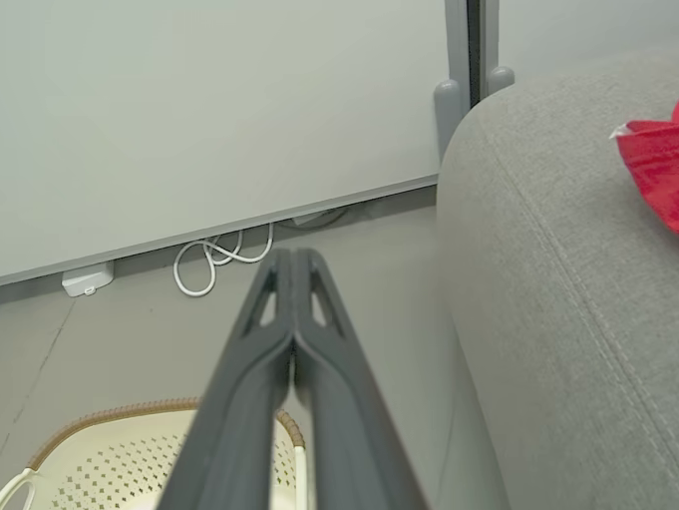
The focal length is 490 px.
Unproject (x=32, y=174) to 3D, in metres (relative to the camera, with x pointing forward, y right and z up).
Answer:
(0.753, -0.505, 0.133)

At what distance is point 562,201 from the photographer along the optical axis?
0.333 m

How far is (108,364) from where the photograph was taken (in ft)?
2.536

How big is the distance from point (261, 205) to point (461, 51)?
40.0cm

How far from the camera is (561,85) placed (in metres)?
0.435

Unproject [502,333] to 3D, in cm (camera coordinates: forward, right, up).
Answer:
(35.3, 11.3, -5.5)

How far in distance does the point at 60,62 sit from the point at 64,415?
52.1 cm

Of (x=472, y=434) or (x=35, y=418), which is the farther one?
(x=35, y=418)

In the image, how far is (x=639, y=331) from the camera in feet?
0.828

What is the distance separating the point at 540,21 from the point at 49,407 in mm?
934

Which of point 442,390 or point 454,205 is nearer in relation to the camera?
point 454,205

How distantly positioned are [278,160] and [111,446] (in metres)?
0.483

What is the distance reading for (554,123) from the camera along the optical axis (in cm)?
39.3

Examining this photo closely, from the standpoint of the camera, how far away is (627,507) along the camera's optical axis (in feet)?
0.740

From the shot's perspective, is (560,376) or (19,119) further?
(19,119)

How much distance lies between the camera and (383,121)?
0.774m

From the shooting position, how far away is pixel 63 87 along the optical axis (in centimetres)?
67.0

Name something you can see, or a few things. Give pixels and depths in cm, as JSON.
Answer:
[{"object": "seat", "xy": [619, 362], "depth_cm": 25.1}]
